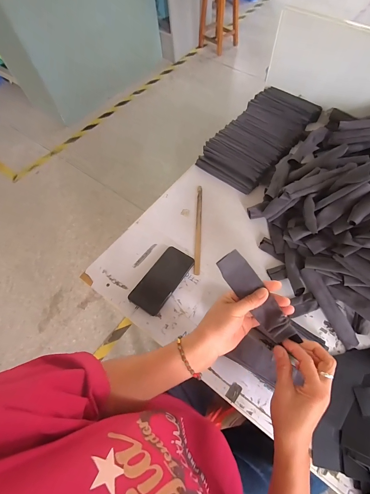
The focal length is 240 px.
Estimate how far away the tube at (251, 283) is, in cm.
37.0
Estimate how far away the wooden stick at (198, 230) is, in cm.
63.8
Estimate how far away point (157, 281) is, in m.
0.567
